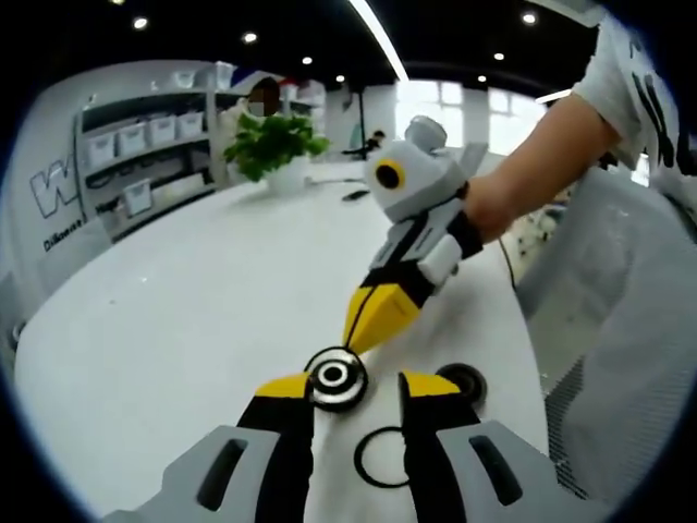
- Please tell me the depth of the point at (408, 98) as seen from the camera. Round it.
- Maybe 386 centimeters.
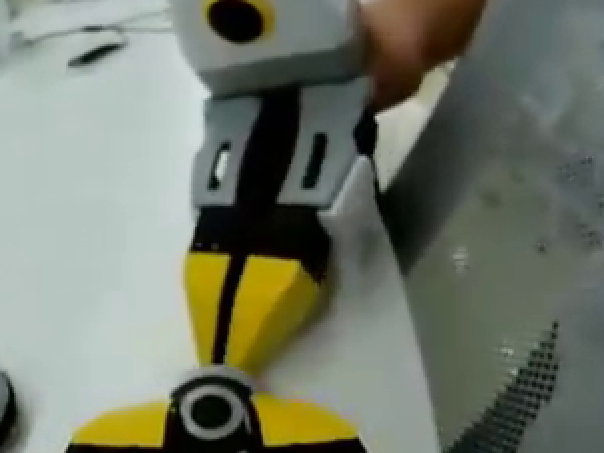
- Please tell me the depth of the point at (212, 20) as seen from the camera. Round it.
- Maybe 15 centimeters.
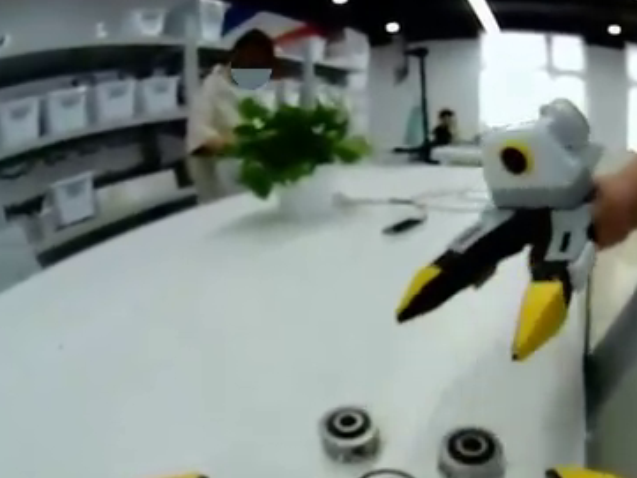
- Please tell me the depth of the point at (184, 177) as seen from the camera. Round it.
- Maybe 278 centimeters.
